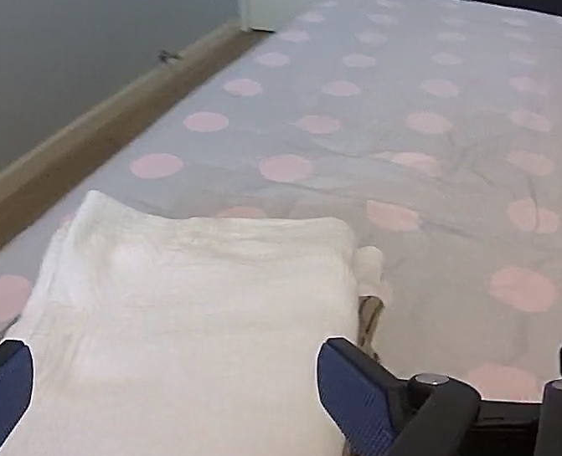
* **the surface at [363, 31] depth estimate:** 4.4 feet
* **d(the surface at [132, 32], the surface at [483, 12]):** 4.1 feet
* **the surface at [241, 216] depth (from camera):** 2.5 feet
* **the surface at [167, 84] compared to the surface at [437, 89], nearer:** The surface at [437, 89]
